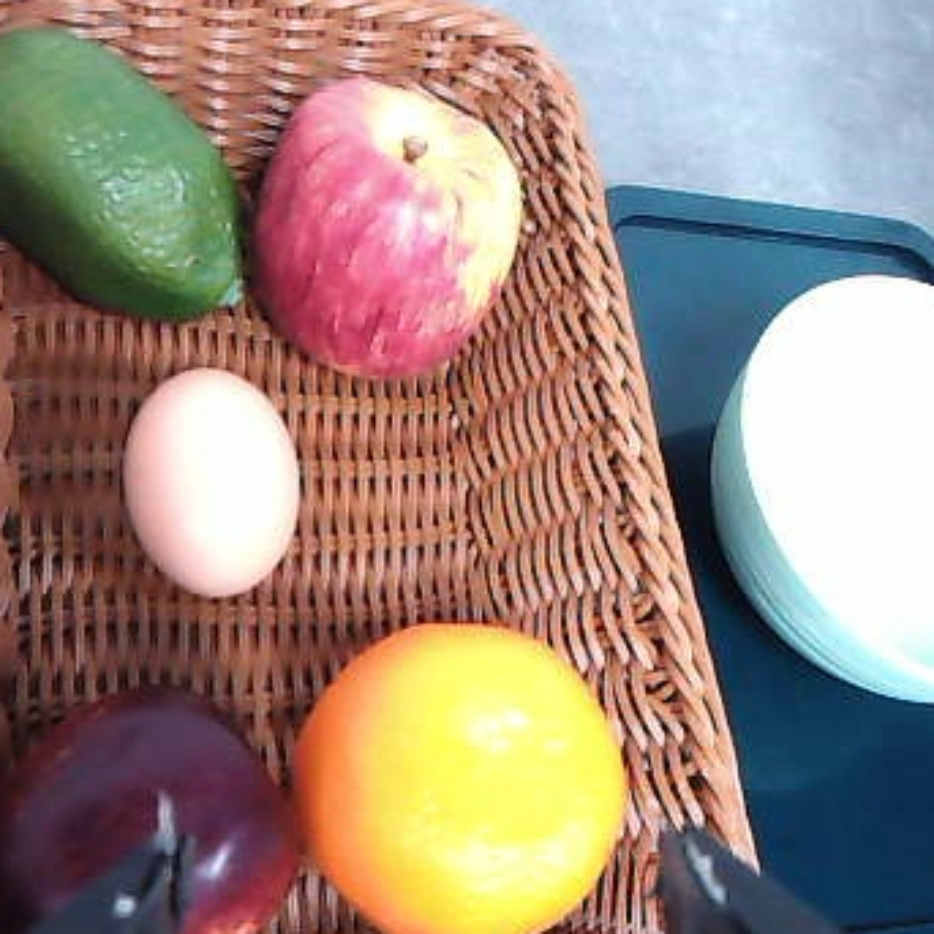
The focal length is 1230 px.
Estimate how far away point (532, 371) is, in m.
0.359
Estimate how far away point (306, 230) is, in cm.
31.6
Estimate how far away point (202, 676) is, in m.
0.321
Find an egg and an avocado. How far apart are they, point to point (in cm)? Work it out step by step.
Egg: at (208, 483), depth ~ 29.9 cm
Avocado: at (96, 170), depth ~ 30.6 cm
Gap in the image plane ~ 8.3 cm
Depth gap = 30.6 - 29.9 = 0.7 cm
Distance = sqrt(gap in the image plane**2 + depth gap**2) = sqrt(8.3**2 + 0.7**2) = 8.3 cm
